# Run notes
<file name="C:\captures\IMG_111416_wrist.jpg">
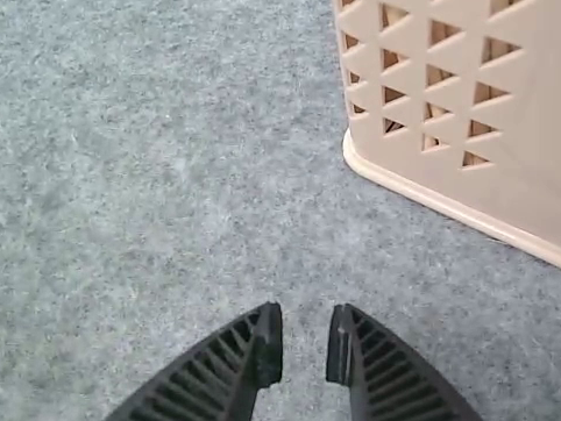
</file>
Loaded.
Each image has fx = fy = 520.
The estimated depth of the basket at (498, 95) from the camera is 14.7 centimeters.
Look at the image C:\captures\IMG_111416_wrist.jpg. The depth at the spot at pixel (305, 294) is 19.4 centimeters.
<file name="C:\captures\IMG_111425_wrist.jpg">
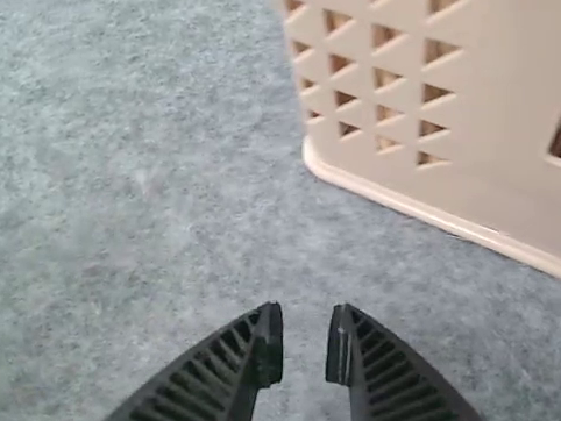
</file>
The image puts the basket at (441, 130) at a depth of 16.1 centimeters.
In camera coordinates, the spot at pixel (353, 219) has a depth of 20.8 centimeters.
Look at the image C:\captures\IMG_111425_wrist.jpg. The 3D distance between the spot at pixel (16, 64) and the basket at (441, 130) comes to 24.0 centimeters.
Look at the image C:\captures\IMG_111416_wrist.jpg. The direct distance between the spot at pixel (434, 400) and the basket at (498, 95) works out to 9.2 centimeters.
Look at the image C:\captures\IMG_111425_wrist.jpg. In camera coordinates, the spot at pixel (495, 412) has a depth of 16.0 centimeters.
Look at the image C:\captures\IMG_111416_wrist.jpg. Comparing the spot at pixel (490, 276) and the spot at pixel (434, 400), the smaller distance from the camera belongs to the spot at pixel (434, 400).
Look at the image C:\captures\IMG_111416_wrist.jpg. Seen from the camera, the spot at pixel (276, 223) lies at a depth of 21.4 centimeters.
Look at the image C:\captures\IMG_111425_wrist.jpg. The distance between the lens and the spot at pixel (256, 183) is 22.7 centimeters.
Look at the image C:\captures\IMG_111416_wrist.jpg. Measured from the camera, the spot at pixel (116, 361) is 19.4 centimeters away.
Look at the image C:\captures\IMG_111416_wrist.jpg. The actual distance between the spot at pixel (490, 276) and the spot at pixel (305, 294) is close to 6.8 centimeters.
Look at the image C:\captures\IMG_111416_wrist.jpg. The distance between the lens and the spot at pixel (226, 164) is 23.5 centimeters.
